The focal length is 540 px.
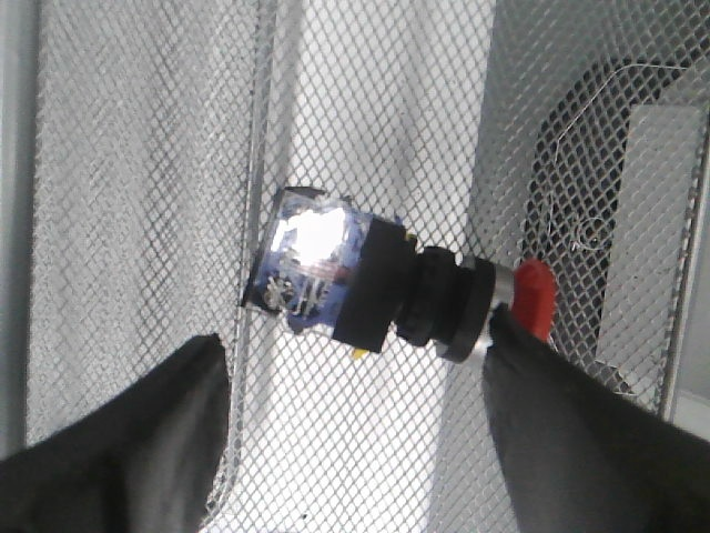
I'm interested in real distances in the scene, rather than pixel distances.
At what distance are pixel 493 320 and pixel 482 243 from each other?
13.6cm

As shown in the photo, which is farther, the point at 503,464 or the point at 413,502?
the point at 413,502

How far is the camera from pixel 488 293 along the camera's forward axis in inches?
5.94

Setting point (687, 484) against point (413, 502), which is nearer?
point (687, 484)

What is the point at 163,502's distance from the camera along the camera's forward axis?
80mm

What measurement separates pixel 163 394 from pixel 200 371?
1.0cm

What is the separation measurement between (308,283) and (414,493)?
18.1 centimetres

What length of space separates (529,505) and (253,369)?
0.20 m

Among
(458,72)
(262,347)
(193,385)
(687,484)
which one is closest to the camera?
(687,484)

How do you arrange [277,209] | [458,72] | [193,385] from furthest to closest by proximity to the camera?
[458,72], [277,209], [193,385]

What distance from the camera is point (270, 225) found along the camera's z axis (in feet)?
0.45

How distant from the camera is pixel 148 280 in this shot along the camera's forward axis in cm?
25.8

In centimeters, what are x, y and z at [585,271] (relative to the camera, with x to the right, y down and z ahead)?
(10.0, 1.3, 24.0)

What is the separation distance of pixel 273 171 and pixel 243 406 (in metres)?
0.12

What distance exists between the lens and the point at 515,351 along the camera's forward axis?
10.1 centimetres

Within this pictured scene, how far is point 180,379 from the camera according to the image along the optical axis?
92 millimetres

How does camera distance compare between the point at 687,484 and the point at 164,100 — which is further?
the point at 164,100

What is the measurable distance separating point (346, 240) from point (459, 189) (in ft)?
0.41

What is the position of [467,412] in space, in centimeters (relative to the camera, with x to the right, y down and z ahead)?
(5.4, 8.2, 26.4)

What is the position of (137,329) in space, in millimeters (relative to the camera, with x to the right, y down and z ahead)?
(-105, 42, 264)

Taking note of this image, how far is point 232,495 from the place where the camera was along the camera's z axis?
28.5 centimetres

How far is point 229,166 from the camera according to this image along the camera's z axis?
254mm

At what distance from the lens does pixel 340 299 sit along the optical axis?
0.455ft
